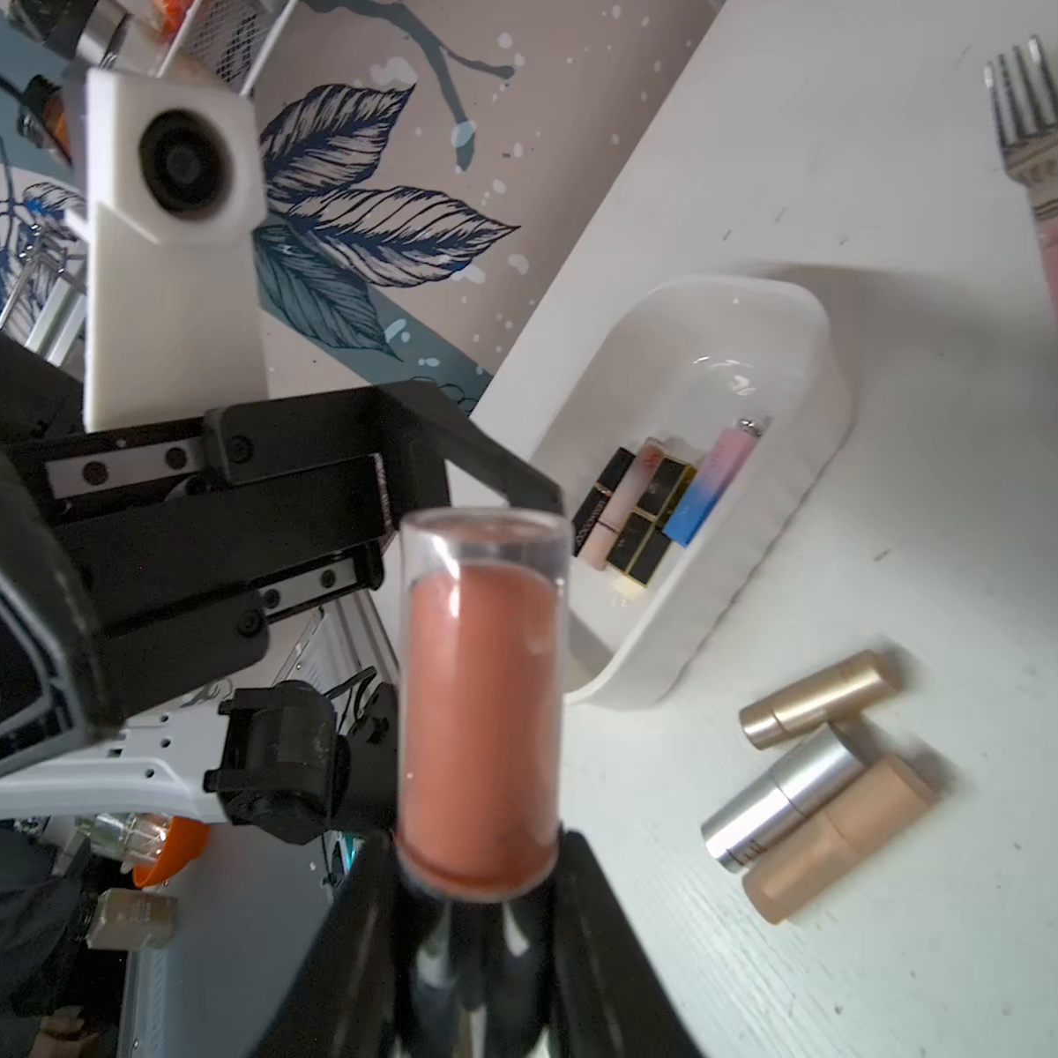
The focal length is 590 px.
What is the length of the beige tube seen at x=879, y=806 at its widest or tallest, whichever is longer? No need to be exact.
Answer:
8 cm.
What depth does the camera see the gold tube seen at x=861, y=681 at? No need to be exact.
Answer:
25 cm.
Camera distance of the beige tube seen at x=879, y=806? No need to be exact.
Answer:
23 cm.
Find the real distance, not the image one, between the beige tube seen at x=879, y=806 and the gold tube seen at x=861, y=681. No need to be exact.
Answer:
5 cm.
